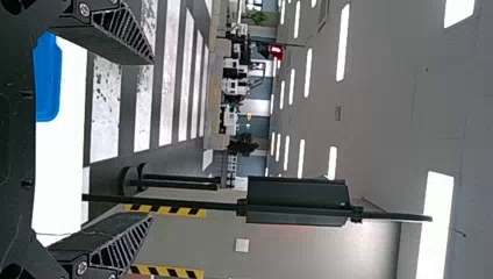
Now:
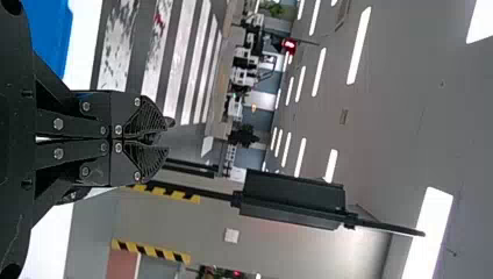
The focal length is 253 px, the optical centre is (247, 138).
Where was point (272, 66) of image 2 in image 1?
[262, 73]
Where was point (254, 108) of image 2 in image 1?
[249, 116]
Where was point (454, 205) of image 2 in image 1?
[456, 186]
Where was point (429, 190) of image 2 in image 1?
[430, 174]
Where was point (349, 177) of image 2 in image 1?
[351, 172]
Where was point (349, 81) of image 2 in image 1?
[338, 78]
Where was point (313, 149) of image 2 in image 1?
[312, 149]
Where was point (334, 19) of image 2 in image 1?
[316, 19]
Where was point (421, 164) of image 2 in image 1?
[419, 150]
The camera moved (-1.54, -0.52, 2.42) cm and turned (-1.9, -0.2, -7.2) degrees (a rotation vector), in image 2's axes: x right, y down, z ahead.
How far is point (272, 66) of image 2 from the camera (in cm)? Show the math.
Match in image 1: (262, 73)
Lens distortion: small
Corrected for the turn = (262, 73) rotated by (1.9, 0.2, 7.2) degrees = (272, 66)
Shift in x = 272 - 272 = 0 px, too small to triangulate
Depth by eye ≈ 1174.0 cm
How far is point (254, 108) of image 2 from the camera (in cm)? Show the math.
Match in image 1: (249, 116)
Lens distortion: small
Corrected for the turn = (249, 116) rotated by (1.9, 0.2, 7.2) degrees = (253, 108)
Shift in x = 253 - 254 = -1 px, too small to triangulate
Depth by eye ≈ 1224.7 cm
